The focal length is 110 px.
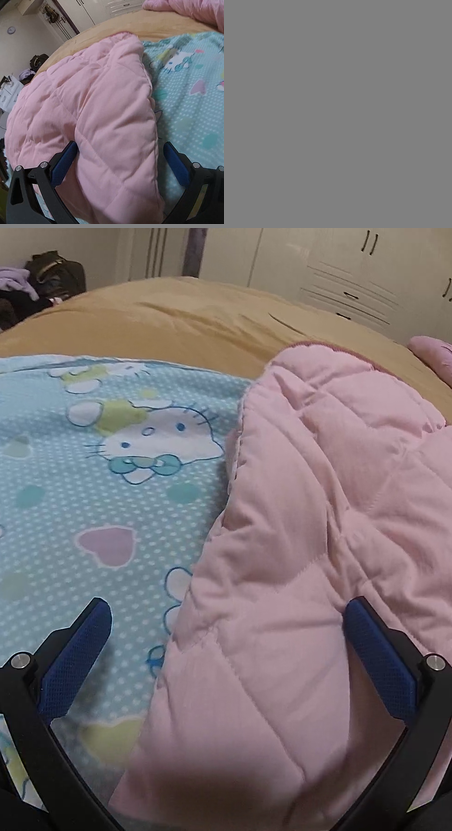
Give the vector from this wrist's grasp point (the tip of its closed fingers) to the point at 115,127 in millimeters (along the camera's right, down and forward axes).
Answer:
(-9, -25, -43)

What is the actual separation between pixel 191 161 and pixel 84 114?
12.5 centimetres

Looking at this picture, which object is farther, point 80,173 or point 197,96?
point 197,96

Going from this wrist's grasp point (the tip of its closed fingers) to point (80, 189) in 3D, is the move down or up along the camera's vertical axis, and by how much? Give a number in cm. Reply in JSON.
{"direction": "down", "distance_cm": 4.4}

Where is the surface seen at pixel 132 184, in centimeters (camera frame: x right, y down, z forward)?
(1.4, 5.4, 6.4)

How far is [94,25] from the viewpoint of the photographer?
5.610 ft

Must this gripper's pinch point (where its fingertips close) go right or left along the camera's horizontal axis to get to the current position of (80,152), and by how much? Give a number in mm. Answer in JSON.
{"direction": "left", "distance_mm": 45}

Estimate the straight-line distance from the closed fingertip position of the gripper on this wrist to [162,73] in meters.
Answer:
0.135

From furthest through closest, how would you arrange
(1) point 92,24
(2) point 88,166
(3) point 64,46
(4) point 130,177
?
1. (1) point 92,24
2. (3) point 64,46
3. (2) point 88,166
4. (4) point 130,177

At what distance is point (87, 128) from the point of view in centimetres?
9.5

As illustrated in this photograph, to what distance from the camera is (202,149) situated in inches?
3.24

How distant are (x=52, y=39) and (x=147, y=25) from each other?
127.45 inches

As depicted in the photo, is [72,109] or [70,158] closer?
[70,158]

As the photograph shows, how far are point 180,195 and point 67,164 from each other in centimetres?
12.1

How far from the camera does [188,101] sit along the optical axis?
118mm

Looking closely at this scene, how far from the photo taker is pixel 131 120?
8.5 centimetres

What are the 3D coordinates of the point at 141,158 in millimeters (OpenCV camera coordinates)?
(21, 36, 72)

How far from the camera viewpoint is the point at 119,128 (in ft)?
0.276

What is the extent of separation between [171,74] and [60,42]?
3550 millimetres

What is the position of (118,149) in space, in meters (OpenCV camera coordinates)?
(0.005, 0.029, 0.078)

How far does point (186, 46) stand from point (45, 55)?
8.218ft

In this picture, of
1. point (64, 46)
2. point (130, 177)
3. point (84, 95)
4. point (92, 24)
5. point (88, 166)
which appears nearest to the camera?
point (130, 177)

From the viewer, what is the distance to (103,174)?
77 mm

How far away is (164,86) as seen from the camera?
147mm

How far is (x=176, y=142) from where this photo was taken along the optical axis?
103 millimetres

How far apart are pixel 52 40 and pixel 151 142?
352.3 centimetres

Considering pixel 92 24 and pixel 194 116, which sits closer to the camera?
pixel 194 116
